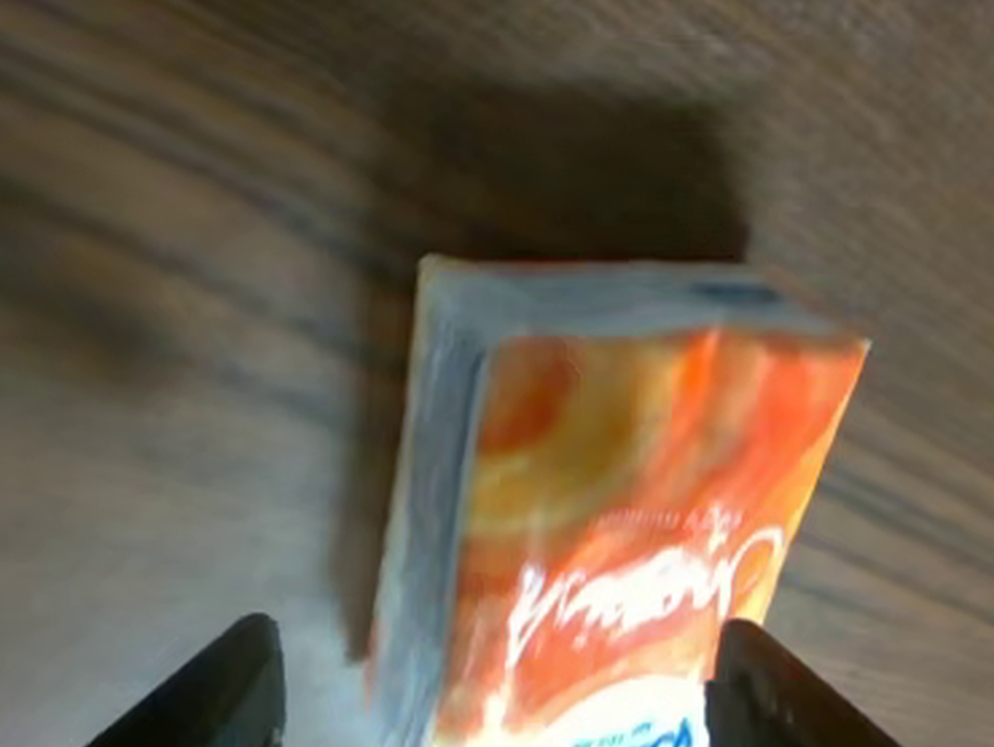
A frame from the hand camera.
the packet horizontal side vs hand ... right
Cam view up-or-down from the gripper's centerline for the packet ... up
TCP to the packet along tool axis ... 0.9 centimetres
